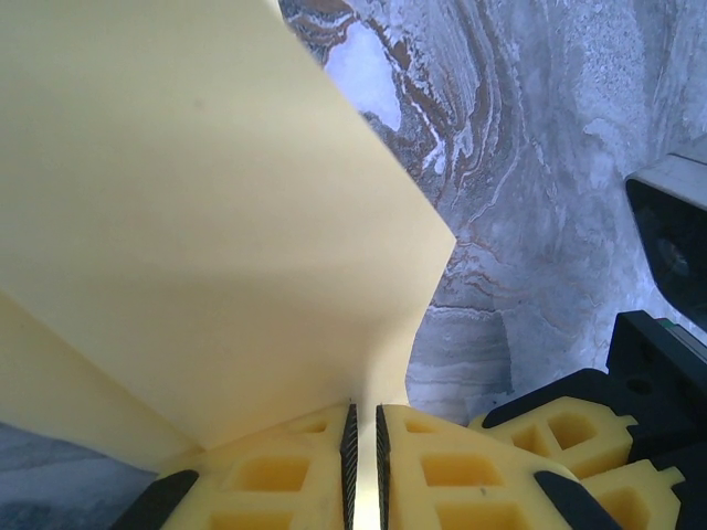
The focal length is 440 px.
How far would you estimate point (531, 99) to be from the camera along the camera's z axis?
127mm

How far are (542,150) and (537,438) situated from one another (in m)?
0.087

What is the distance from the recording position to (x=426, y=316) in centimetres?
11.1

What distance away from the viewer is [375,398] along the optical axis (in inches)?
3.96

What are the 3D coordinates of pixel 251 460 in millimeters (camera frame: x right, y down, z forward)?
(-17, 31, 68)

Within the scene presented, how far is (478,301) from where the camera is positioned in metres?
0.127

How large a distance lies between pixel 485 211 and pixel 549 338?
0.248 ft

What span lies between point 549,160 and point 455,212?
0.053m

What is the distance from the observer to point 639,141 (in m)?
0.199

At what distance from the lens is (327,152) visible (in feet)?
0.257

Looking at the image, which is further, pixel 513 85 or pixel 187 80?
pixel 513 85

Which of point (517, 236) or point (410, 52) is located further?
point (517, 236)

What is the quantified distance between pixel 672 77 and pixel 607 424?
19.5 centimetres

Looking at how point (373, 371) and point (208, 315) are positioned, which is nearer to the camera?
point (208, 315)

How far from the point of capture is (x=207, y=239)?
66 mm

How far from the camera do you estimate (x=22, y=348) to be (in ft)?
0.176

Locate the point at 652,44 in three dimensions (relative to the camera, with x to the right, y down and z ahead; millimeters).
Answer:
(129, -97, 188)

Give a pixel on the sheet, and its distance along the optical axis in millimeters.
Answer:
(198, 221), 65 millimeters
